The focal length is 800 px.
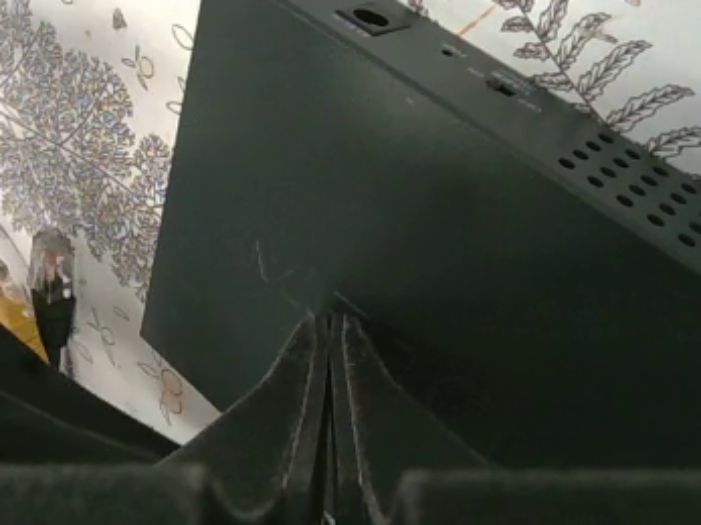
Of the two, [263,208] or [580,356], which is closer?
[580,356]

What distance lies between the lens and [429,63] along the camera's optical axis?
0.129 metres

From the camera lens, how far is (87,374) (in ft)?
0.918

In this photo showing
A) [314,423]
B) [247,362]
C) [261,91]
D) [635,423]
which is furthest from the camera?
[247,362]

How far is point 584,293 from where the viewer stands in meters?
0.115

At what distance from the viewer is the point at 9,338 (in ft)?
0.620

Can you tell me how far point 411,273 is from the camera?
0.441ft

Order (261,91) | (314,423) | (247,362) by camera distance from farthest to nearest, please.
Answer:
(247,362) → (261,91) → (314,423)

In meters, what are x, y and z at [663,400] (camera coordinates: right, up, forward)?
(0.044, -0.019, 0.113)

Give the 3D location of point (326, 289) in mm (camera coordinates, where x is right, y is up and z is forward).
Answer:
(-5, -5, 149)

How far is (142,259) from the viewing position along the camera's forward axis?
0.232 m

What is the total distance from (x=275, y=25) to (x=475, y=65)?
0.035m

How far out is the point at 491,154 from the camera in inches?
4.61

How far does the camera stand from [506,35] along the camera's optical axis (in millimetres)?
136

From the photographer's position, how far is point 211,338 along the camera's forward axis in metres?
0.179

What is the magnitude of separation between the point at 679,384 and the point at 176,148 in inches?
4.14

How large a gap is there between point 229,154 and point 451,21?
49 mm

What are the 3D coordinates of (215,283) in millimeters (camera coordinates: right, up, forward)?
(-29, -4, 171)

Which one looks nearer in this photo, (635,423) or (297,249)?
(635,423)

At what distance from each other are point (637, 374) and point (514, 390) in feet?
0.070

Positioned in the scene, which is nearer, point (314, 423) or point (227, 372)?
point (314, 423)

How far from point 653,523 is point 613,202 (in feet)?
0.274

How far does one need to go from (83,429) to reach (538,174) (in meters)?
0.124
